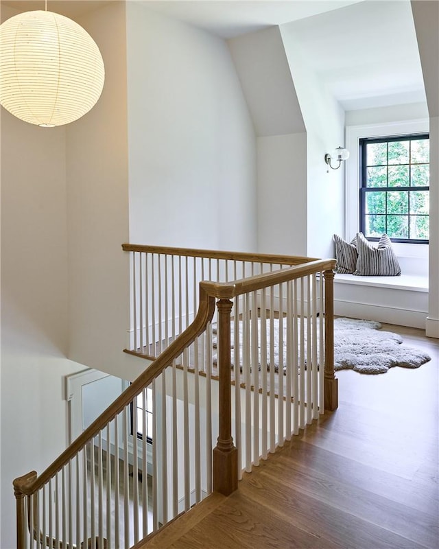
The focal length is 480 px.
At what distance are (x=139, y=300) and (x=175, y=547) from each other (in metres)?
2.72

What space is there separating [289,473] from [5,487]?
345 centimetres

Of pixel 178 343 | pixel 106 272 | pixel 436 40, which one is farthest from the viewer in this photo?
pixel 106 272

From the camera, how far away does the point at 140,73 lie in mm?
4203

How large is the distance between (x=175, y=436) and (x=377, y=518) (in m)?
0.95

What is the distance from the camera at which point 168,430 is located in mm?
5945

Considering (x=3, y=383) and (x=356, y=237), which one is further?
(x=356, y=237)

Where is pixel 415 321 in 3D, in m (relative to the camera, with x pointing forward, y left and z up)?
(4.99, -2.04, -0.49)

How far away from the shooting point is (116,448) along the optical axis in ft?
7.77

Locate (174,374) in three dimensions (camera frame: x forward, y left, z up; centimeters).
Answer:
(229, 22, -48)

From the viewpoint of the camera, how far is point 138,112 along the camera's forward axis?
13.9 ft

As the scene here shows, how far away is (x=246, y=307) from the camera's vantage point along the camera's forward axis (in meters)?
2.26

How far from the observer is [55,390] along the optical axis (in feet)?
16.4

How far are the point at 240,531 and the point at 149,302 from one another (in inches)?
108

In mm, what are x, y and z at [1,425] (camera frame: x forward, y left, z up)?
(4473, 2041, -1407)

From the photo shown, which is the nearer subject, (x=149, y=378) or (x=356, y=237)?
(x=149, y=378)

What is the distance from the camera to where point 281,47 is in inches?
183

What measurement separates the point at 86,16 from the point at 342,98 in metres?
3.12

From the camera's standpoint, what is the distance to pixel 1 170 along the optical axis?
4375 millimetres

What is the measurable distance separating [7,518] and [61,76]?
13.3 ft

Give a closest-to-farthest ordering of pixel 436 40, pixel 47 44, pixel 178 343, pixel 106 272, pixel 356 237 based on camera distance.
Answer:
pixel 178 343, pixel 47 44, pixel 436 40, pixel 106 272, pixel 356 237

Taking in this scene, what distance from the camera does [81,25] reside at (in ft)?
14.5

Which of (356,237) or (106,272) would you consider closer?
(106,272)
